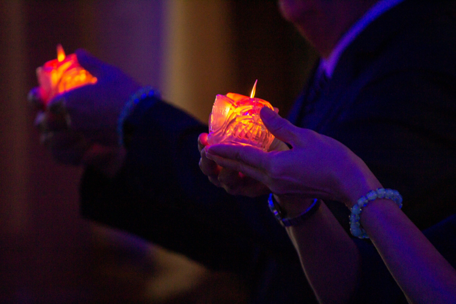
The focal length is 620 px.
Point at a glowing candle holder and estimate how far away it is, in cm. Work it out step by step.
Position in the image: (239, 121)
Edges: (211, 112), (273, 135)
Apparent span = sqrt((273 - 211)^2 + (135 - 112)^2) = 66 px
Actual span: about 6.1 cm
Distance = focal length * actual span / apparent span = 620 * 6.1 / 66 = 57.3 cm
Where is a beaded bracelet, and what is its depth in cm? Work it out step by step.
Position in the image: (132, 107)
Edges: (118, 143), (149, 86)
Apparent span = sqrt((149 - 118)^2 + (143 - 86)^2) = 65 px
Actual span: about 8.1 cm
Distance = focal length * actual span / apparent span = 620 * 8.1 / 65 = 77.3 cm
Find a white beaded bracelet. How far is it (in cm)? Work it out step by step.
Position in the image: (364, 202)
Edges: (350, 227), (391, 189)
Apparent span = sqrt((391 - 350)^2 + (227 - 189)^2) = 56 px
Actual span: about 4.8 cm
Distance = focal length * actual span / apparent span = 620 * 4.8 / 56 = 53.1 cm
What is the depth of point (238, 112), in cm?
57.7
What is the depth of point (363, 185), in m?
0.52
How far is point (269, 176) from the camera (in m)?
0.54
